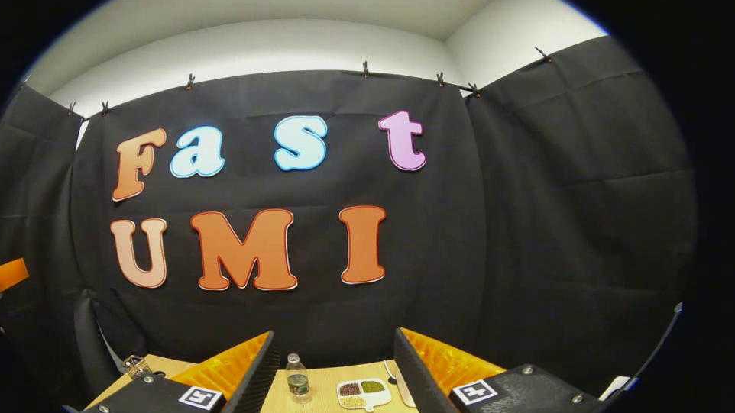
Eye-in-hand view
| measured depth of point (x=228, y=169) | 29.7 in. |
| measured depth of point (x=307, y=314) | 29.2 in. |
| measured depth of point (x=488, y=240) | 38.3 in. |
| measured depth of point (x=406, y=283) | 33.3 in. |
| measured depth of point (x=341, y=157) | 33.9 in. |
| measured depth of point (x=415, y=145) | 38.4 in. |
